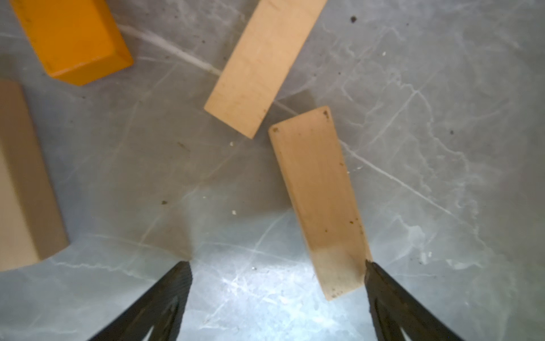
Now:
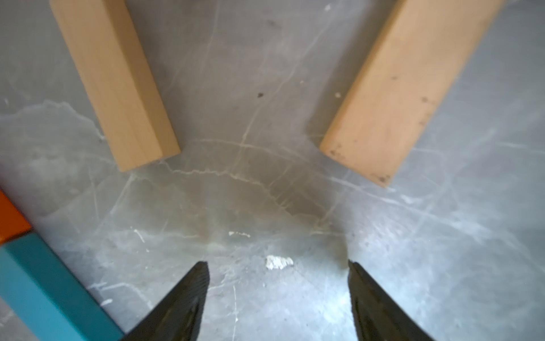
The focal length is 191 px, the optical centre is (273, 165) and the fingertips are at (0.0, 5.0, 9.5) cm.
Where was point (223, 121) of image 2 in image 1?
[122, 220]
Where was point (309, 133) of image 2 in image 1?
[207, 240]
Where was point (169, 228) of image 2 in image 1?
[41, 323]
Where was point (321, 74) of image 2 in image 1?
[221, 193]
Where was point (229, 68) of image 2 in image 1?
[135, 174]
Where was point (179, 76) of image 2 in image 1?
[78, 172]
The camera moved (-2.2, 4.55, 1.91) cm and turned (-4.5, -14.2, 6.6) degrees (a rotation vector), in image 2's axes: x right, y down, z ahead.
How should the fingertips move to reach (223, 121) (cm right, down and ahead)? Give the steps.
Match in image 1: (122, 220)
Lens distortion: small
With the camera's turn undone = (122, 220) rotated by (4.5, 14.2, -6.6) degrees = (194, 210)
Shift in y = 210 − 121 = 89 px
Pixels from centre = 210 − 165 = 45 px
Depth = (focal length × move down − pixels from centre × move ahead) ÷ shift = (191 × 4.55 − 45 × 1.91) ÷ 89 = (869.05 − 85.95) ÷ 89 = 783.1 ÷ 89 = 8.8 cm
Right of the camera = (x − centre x) × depth ÷ focal length = (223 − 273) × 8.8 ÷ 191 = -2.3 cm
Down from the camera = (y − centre y) × depth ÷ focal length = (121 − 165) × 8.8 ÷ 191 = -2.0 cm
Offset = (right, down, depth) − fingertips = (-2.3, -2.0, 8.8) − (0.0, 5.0, 9.5) = (-2.3, -7.0, -0.7) cm
Between the fingers? no
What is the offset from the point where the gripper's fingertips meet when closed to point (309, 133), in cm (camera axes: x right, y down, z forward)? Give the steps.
Match in image 1: (207, 240)
Lens distortion: small
With the camera's turn undone = (207, 240) rotated by (4.5, 14.2, -6.6) degrees = (265, 224)
Shift in y = 224 − 133 = 91 px
Pixels from centre = 224 − 165 = 59 px
Depth = (focal length × move down − pixels from centre × move ahead) ÷ shift = (191 × 4.55 − 59 × 1.91) ÷ 91 = (869.05 − 112.69) ÷ 91 = 756.36 ÷ 91 = 8.3 cm
Right of the camera = (x − centre x) × depth ÷ focal length = (309 − 273) × 8.3 ÷ 191 = 1.6 cm
Down from the camera = (y − centre y) × depth ÷ focal length = (133 − 165) × 8.3 ÷ 191 = -1.4 cm
Offset = (right, down, depth) − fingertips = (1.6, -1.4, 8.3) − (0.0, 5.0, 9.5) = (1.6, -6.4, -1.2) cm
Between the fingers? no
